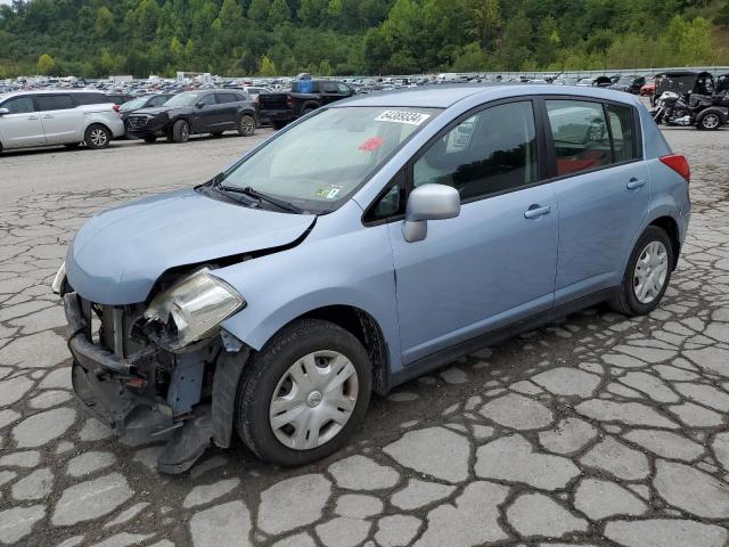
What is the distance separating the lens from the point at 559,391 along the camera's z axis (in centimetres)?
354

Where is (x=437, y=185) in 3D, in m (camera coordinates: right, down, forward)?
(0.34, -0.41, 2.92)

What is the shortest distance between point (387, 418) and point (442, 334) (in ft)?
1.71

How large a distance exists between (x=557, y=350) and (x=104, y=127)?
15960mm

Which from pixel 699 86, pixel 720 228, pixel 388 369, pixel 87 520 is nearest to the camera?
pixel 87 520

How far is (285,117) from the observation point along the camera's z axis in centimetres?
2156

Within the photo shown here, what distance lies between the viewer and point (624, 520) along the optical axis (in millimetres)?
2521

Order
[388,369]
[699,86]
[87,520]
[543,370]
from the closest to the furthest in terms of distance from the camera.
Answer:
[87,520], [388,369], [543,370], [699,86]

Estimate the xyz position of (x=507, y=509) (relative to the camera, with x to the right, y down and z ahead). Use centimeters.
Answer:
(58, 96, 259)

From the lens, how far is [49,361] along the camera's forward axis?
4055 millimetres

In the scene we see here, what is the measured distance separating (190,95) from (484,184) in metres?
17.2

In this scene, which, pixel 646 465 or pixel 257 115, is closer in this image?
pixel 646 465

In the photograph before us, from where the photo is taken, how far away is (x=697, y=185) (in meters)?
9.95

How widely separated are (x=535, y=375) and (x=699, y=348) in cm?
121

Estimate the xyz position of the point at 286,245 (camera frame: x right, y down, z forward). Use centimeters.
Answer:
(-34, -12, 279)

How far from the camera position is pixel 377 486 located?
9.07 ft

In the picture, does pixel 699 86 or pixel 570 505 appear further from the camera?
pixel 699 86

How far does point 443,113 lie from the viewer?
3.30 m

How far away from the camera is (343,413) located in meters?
2.94

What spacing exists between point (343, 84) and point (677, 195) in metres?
20.4

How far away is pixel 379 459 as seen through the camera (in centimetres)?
295

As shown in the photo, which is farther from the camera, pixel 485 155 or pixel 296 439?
pixel 485 155

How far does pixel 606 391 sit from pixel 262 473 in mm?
1949
